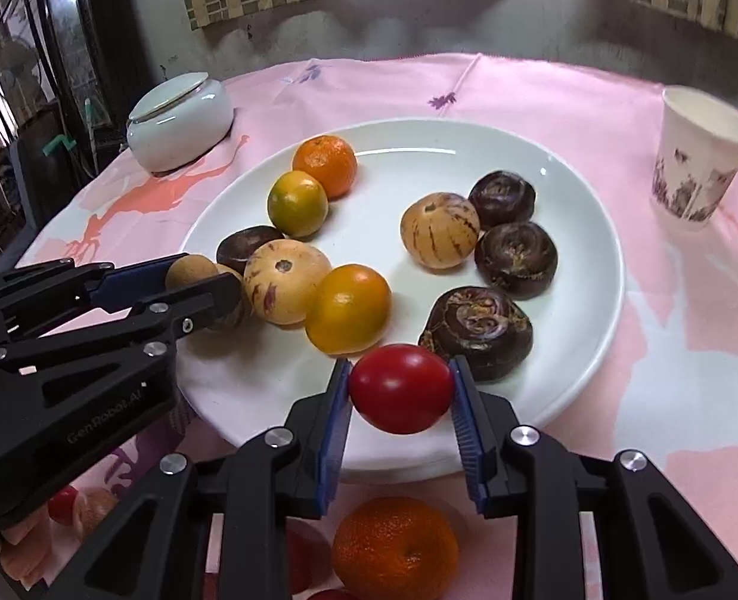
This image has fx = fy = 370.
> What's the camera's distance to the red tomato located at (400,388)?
Relative to the camera, the red tomato located at (400,388) sits at a depth of 10.1 cm.
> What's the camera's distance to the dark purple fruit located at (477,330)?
Relative to the camera, the dark purple fruit located at (477,330) sits at a depth of 14.2 cm.
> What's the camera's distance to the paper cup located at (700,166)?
Relative to the camera, the paper cup located at (700,166) sits at a depth of 13.8 cm.
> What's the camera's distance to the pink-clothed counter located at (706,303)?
Relative to the camera, the pink-clothed counter located at (706,303) sits at a depth of 14.3 cm.
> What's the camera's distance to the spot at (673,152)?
Relative to the camera, the spot at (673,152) sits at a depth of 15.2 cm.
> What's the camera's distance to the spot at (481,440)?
Relative to the camera, the spot at (481,440) sits at a depth of 7.3 cm.
